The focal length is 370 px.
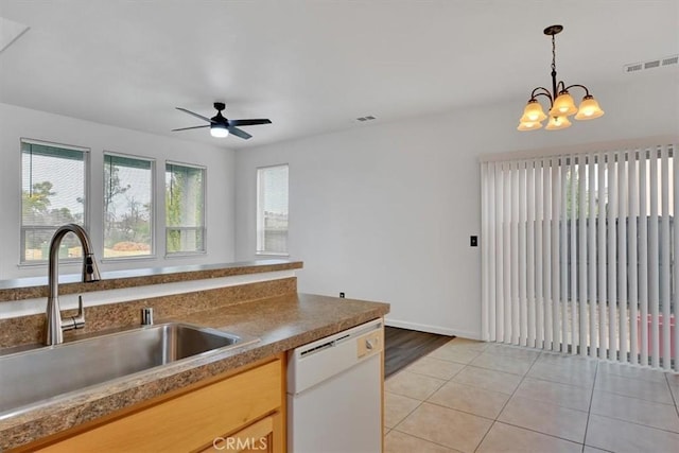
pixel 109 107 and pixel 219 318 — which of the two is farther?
pixel 109 107

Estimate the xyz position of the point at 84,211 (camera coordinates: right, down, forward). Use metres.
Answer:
(-3.40, -0.20, 4.96)

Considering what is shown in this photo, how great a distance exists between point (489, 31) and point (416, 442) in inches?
111

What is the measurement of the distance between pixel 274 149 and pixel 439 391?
4.67m

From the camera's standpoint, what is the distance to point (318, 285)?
5727 mm

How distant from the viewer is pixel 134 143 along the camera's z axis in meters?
5.46

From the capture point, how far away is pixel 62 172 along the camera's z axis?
4781 millimetres

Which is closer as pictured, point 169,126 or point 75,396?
point 75,396

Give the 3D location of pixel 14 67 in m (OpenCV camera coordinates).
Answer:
(-2.86, -1.40, 3.28)

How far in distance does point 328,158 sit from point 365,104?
1.46 m

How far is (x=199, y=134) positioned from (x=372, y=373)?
504 cm

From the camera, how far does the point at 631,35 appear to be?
274cm

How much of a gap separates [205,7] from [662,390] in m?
4.37

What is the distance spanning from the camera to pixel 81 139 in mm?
4910

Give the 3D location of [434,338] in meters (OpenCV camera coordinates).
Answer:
(1.12, 1.32, 4.38)

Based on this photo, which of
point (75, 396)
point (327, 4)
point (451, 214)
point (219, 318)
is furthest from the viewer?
point (451, 214)

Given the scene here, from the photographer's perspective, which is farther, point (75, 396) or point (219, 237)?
point (219, 237)

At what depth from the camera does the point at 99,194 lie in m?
5.09

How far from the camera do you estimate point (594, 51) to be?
9.76 ft

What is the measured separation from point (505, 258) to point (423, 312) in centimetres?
123

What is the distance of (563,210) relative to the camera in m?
3.75

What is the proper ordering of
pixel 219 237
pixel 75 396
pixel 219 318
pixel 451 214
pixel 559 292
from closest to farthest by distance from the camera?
1. pixel 75 396
2. pixel 219 318
3. pixel 559 292
4. pixel 451 214
5. pixel 219 237

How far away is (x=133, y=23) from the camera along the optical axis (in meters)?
2.61
